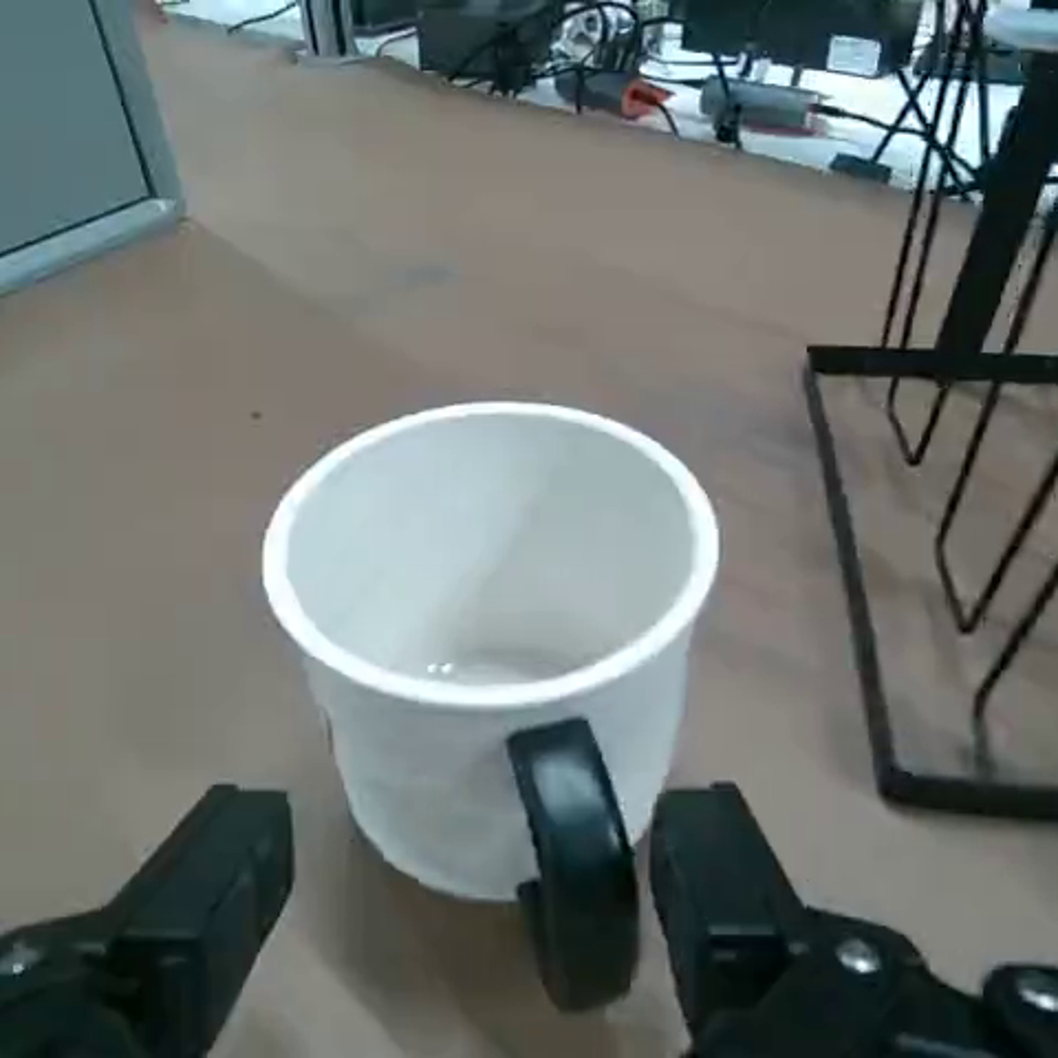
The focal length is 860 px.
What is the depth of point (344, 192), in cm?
58.7
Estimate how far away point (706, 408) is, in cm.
36.8
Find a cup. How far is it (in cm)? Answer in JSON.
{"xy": [492, 627], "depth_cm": 24.5}
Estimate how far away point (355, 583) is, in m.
0.21
